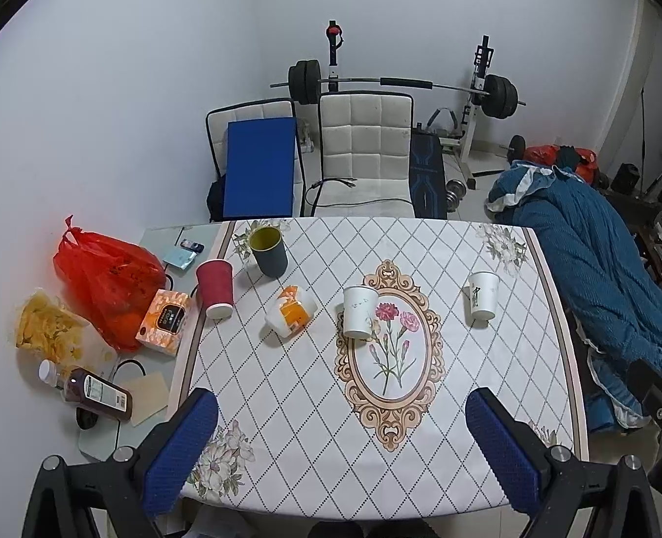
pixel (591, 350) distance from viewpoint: 92.9 cm
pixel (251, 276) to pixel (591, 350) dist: 142.3 cm
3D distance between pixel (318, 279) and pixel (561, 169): 195.6 cm
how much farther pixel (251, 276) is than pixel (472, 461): 28.6 cm
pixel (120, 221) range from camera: 73.4 cm
